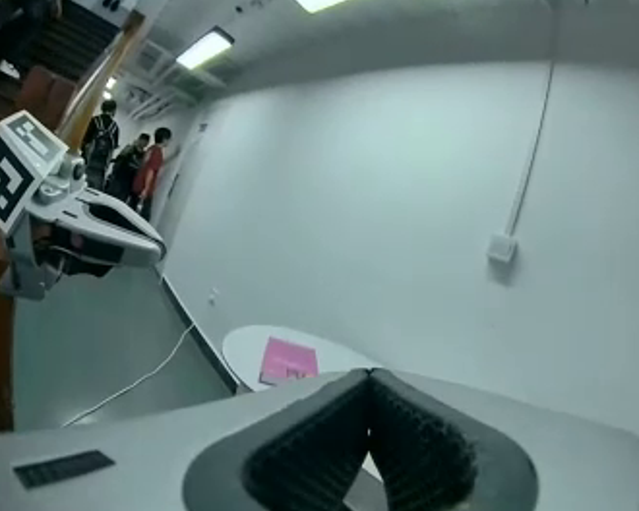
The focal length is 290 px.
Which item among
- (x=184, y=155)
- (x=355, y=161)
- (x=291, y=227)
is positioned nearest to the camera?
(x=355, y=161)

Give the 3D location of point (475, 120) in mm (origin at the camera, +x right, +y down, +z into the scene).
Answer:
(612, -541, 982)

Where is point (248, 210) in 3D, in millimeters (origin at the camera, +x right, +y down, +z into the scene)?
(-500, -312, 2060)

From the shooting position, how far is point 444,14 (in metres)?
1.17

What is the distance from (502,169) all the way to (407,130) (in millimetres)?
500

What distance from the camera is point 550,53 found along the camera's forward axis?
76.5cm

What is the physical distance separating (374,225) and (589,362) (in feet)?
3.13

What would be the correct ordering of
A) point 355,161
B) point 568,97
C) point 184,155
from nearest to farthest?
point 568,97 < point 355,161 < point 184,155

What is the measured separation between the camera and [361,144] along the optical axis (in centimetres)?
140.8

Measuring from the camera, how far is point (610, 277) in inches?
23.32

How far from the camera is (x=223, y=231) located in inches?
89.32

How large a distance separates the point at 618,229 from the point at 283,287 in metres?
1.50

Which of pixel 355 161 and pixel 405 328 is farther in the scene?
pixel 355 161

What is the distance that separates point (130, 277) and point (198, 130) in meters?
1.91

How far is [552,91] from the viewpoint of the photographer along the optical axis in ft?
2.49

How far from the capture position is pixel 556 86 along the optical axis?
2.455 feet

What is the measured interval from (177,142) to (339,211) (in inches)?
146.53

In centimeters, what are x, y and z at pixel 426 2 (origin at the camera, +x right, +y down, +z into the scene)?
(52.8, -138.6, 118.1)

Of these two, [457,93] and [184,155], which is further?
[184,155]

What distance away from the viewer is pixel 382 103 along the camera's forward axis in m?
1.36

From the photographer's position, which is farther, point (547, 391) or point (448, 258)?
point (448, 258)

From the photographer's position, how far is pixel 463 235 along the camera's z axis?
959 mm

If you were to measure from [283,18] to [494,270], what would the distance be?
2.30 m
